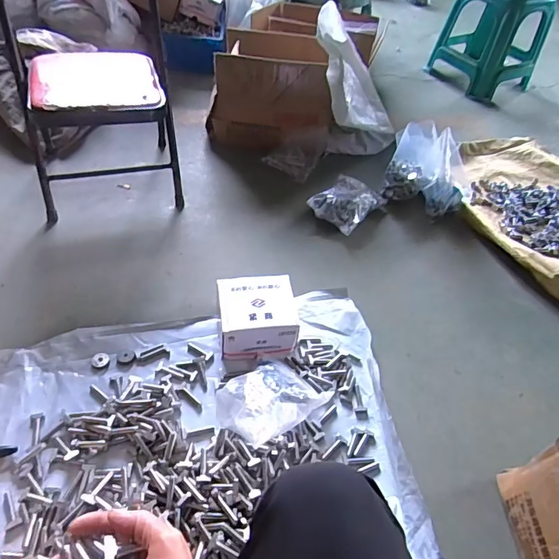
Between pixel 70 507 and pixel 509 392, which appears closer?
pixel 70 507

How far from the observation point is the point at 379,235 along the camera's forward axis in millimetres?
1152

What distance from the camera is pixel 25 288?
0.91m

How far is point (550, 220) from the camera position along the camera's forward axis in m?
1.22

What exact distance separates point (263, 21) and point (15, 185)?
36.28 inches

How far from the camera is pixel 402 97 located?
5.791 ft

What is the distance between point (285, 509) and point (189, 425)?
402 mm

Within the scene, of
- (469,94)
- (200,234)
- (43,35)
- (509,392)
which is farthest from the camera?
(469,94)

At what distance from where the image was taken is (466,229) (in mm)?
1217

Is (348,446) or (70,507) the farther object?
(348,446)

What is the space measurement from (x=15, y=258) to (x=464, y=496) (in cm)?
100.3

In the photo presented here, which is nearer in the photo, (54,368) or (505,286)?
(54,368)

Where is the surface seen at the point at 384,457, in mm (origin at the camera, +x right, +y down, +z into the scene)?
(176, 297, 729)

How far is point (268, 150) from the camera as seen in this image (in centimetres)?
136.6

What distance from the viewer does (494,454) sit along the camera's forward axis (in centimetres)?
76.3

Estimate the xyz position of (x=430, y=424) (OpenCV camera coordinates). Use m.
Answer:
(0.279, 0.267, 0.805)

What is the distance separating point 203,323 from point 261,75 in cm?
74.4

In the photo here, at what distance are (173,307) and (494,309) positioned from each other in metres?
0.71

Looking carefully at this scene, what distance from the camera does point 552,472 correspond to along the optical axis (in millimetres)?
602

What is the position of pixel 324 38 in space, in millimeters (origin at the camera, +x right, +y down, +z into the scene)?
(116, -626, 1134)

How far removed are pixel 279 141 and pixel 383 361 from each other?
783mm

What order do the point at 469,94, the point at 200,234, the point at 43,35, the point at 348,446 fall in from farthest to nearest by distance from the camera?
the point at 469,94
the point at 43,35
the point at 200,234
the point at 348,446

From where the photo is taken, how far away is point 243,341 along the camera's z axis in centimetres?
80.8
